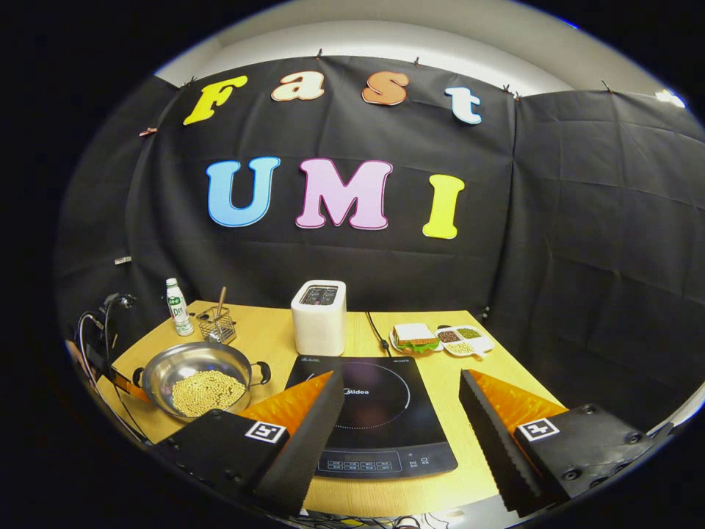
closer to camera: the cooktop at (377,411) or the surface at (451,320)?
The cooktop at (377,411)
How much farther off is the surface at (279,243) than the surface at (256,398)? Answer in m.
0.532 meters
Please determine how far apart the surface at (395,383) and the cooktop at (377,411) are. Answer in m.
0.094 meters
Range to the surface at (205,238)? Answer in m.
0.892 meters
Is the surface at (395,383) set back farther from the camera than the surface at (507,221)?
No
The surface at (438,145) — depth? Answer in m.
0.864 meters
